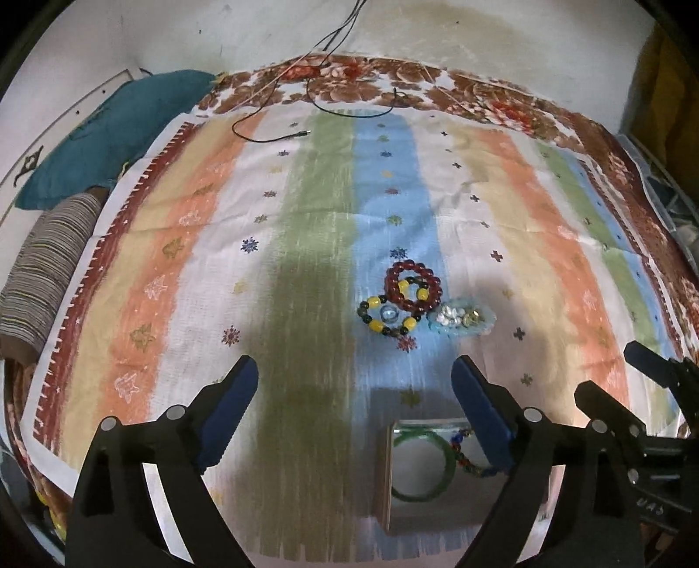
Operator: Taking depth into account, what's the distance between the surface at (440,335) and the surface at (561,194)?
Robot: 19.7 inches.
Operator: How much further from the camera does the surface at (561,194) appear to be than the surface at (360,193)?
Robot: 2.7 inches.
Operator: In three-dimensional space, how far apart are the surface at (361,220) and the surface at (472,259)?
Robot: 6.2 inches.
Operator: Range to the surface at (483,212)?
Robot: 14.8 inches.
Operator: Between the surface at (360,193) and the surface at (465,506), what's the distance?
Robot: 16.6 inches.
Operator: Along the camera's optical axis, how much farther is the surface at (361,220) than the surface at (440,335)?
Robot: 3.1 inches.
